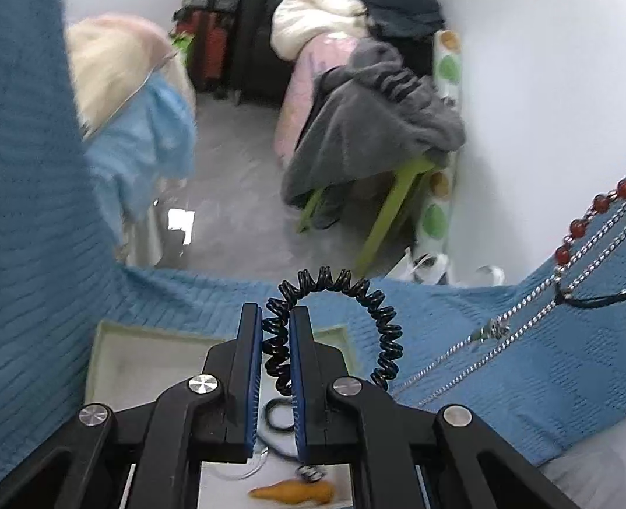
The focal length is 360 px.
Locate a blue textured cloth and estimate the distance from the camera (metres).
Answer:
[544, 367], 0.545 metres

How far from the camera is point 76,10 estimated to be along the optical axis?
150.5 cm

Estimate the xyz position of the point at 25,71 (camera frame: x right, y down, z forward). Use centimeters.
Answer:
(-19.3, -12.2, 16.1)

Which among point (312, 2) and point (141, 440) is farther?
point (312, 2)

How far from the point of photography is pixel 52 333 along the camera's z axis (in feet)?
0.76

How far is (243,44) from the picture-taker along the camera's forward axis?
4.444 feet

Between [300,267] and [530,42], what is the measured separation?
3.100 ft

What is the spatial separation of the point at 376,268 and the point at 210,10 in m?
1.29

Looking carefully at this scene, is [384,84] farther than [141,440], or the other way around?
[384,84]

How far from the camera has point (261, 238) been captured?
3.676ft

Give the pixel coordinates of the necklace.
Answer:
(573, 234)

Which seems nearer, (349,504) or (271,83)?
(349,504)

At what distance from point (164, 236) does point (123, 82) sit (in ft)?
2.19

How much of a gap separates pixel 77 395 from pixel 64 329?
0.202ft

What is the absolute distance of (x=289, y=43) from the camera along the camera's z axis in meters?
1.14

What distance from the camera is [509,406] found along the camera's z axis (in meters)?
0.49

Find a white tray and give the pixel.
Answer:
(117,354)

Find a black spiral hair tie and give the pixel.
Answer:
(383, 325)

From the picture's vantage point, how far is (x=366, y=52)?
33.38 inches

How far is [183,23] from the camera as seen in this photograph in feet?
4.24

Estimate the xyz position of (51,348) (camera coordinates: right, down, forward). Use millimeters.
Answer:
(-207, 82, 227)
